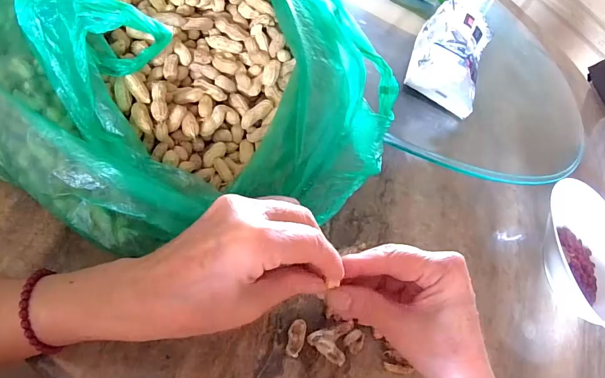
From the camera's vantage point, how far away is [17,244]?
0.817ft

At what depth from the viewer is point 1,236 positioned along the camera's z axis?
0.25 meters

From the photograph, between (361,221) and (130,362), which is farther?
(361,221)

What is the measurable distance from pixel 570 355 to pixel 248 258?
0.42 m

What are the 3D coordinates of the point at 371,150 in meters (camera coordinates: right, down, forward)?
(0.057, -0.032, 0.317)

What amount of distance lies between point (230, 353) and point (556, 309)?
14.92 inches

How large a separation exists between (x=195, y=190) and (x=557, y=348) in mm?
418

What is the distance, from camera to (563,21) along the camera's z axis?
1.76 meters

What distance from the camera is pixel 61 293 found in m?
0.18

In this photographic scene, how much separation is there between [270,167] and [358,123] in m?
0.09

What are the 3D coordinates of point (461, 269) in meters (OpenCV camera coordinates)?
(0.094, 0.046, 0.212)

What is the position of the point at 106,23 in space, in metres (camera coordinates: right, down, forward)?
(-0.116, -0.103, 0.197)

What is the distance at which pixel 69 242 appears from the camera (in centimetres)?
26.6

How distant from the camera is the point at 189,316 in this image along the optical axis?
0.589 ft

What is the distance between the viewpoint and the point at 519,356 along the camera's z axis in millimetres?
329

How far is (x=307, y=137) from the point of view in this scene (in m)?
0.28

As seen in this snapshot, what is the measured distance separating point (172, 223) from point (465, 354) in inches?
7.68

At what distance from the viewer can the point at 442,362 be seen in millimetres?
201

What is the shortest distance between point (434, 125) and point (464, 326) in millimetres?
309
